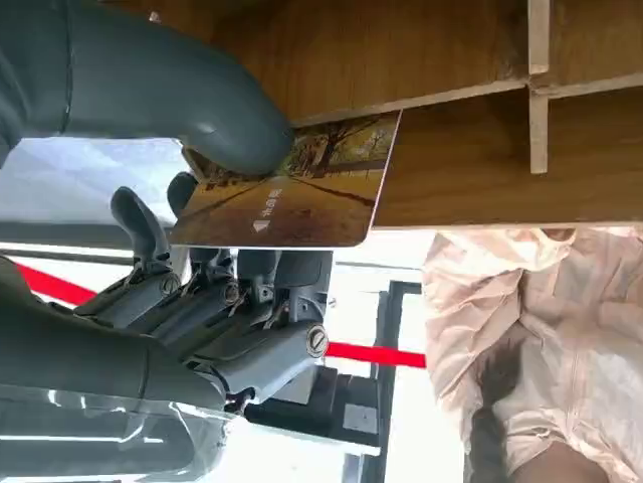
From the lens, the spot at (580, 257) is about 68.2 centimetres away.
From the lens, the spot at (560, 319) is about 67.5 centimetres away.
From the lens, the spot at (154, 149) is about 196.9 centimetres away.
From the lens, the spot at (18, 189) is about 259.0 centimetres away.
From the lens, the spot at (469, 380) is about 69.3 centimetres away.
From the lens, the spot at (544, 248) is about 56.3 centimetres away.
